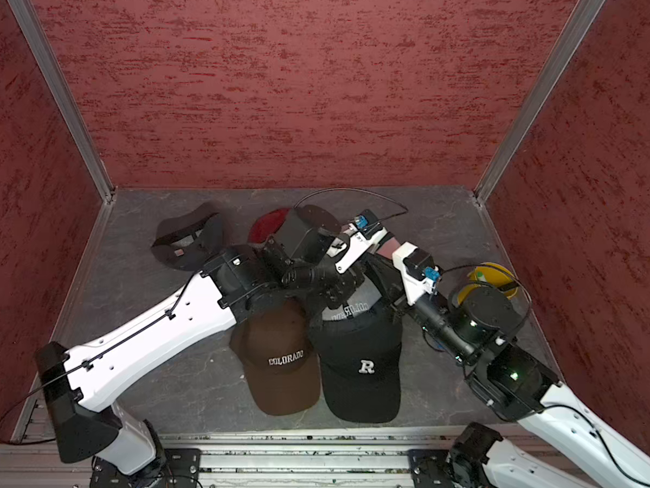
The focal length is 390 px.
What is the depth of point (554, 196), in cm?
95.8
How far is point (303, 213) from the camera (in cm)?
48.2
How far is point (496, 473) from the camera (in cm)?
61.6
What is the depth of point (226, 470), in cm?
76.8
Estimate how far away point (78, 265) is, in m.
1.114
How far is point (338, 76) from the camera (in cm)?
96.1
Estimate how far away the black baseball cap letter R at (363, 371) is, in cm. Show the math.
Opposite edges: (323, 371), (403, 371)
Actual size ≈ 18.0 cm
Size in pixels = 403 − 323 = 80 px
Distance from the camera = focal length × actual size / size in pixels = 390 × 18.0 / 80 = 87.8 cm
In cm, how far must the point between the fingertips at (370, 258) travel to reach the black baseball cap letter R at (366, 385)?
34.9
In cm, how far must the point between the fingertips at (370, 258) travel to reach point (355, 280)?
11.0
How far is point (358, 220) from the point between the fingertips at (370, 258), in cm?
14.9
